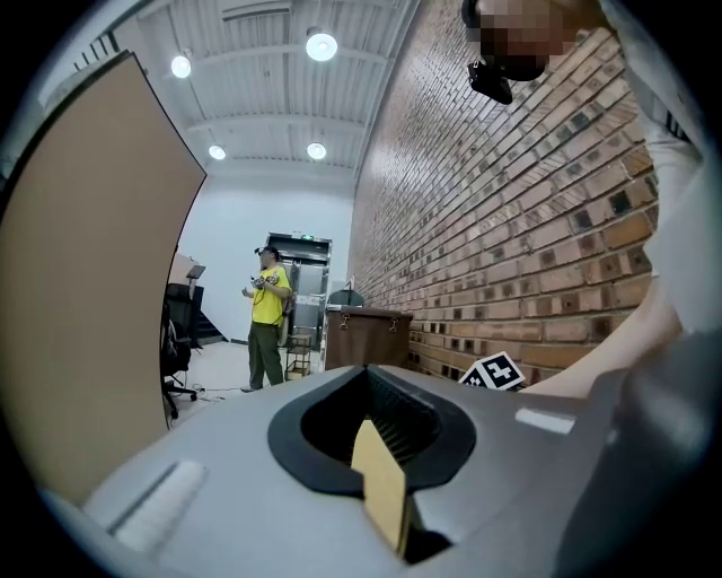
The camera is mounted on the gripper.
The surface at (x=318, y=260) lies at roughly 171.9 inches from the camera.
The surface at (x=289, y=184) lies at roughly 170.7 inches from the camera.
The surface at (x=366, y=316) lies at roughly 28.6 inches from the camera.
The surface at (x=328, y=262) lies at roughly 171.6 inches from the camera.
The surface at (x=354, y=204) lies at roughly 179.1 inches from the camera.
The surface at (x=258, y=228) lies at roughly 158.0 inches from the camera.
